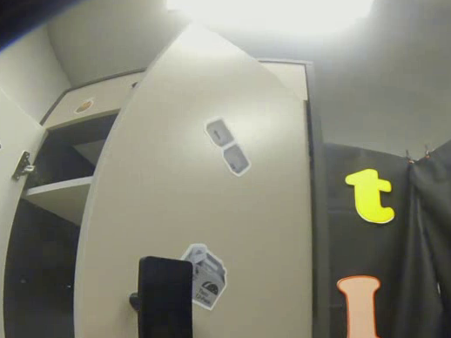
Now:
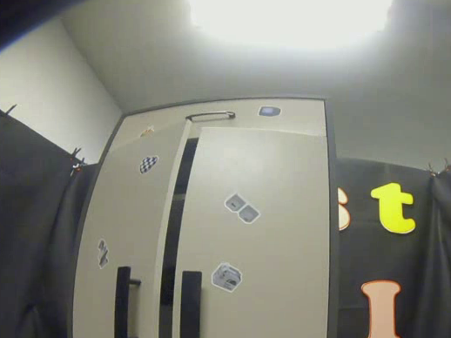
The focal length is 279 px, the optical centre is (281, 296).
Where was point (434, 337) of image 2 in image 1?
[417, 337]
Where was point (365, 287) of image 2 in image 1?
[341, 283]
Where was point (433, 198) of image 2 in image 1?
[411, 186]
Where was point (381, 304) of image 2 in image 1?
[359, 302]
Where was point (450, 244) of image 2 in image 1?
[432, 236]
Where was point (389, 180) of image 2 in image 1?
[365, 166]
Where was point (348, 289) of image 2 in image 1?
[322, 286]
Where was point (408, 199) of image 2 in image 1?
[386, 187]
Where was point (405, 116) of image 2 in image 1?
[381, 101]
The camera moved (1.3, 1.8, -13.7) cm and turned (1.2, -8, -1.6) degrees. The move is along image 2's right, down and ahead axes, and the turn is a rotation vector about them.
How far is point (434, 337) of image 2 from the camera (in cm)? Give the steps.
In image 1: (417, 337)
Lens distortion: too large to triangulate
Depth ≈ 103.0 cm
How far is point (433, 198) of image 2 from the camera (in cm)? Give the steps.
In image 1: (411, 186)
Lens distortion: too large to triangulate
Depth ≈ 110.0 cm
